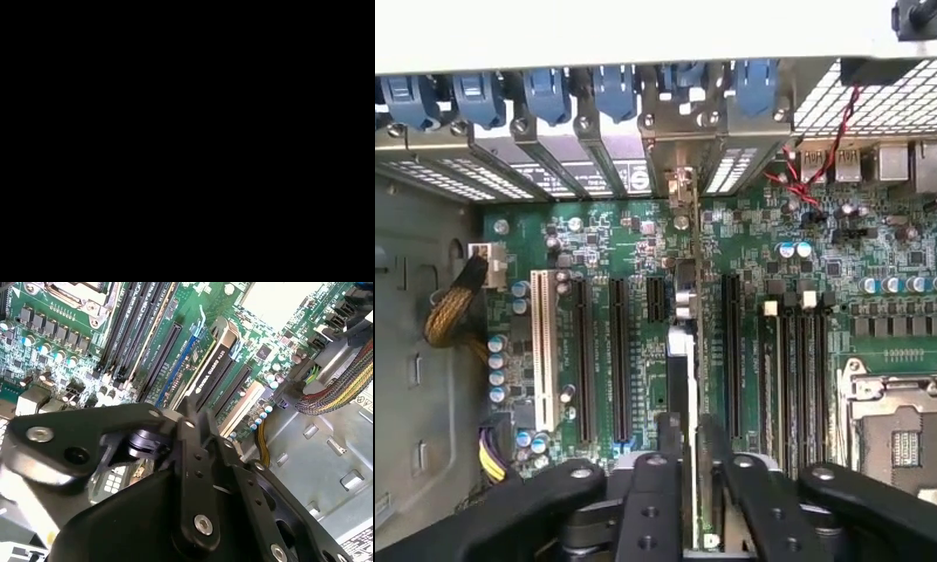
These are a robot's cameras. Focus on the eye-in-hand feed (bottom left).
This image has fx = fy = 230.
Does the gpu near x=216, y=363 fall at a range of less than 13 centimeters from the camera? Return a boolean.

False

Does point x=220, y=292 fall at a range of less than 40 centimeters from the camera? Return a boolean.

True

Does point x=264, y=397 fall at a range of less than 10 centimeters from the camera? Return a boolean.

False

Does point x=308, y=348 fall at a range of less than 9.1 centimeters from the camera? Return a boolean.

False

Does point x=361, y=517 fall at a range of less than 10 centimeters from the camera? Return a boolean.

False

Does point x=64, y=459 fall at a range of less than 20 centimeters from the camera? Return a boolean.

True

